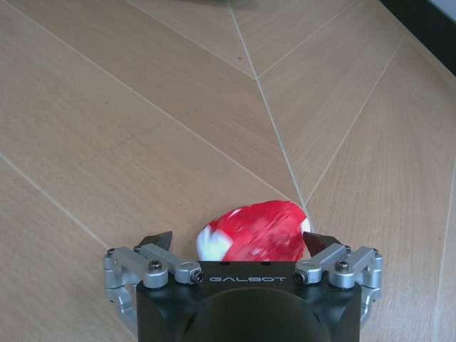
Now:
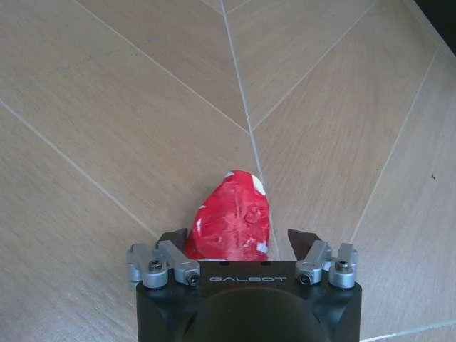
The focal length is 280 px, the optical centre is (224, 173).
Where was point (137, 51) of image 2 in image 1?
[178, 125]
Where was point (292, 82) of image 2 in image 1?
[334, 145]
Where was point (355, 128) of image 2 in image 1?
[406, 192]
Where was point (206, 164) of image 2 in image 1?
hidden
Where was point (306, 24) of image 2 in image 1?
[335, 82]
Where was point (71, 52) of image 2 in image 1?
[113, 131]
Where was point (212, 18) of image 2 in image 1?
[246, 84]
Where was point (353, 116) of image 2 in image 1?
[401, 178]
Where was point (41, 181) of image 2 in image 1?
[92, 287]
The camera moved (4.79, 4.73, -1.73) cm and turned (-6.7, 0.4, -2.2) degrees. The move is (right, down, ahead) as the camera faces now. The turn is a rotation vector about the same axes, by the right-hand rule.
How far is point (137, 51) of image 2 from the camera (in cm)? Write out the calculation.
In image 1: (178, 125)
Lens distortion: small
With the camera's turn undone = (178, 125) rotated by (6.7, -0.4, 2.2) degrees = (177, 89)
Parallax in x = 177 - 137 = 40 px
Pixels from centre = 177 - 224 = -47 px
Depth = (focal length * move right - pixels from centre * move ahead) / parallax = (280 * 4.79 - (-47) * (-1.73)) / 40 = (1341.2 - 81.31) / 40 = 1259.89 / 40 = 31.5 cm
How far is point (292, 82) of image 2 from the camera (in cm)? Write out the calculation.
In image 1: (334, 145)
Lens distortion: small
With the camera's turn undone = (334, 145) rotated by (6.7, -0.4, 2.2) degrees = (335, 116)
Parallax in x = 335 - 292 = 43 px
Pixels from centre = 335 - 224 = 111 px
Depth = (focal length * move right - pixels from centre * move ahead) / parallax = (280 * 4.79 - 111 * (-1.73)) / 43 = (1341.2 - (-192.03)) / 43 = 1533.23 / 43 = 35.7 cm
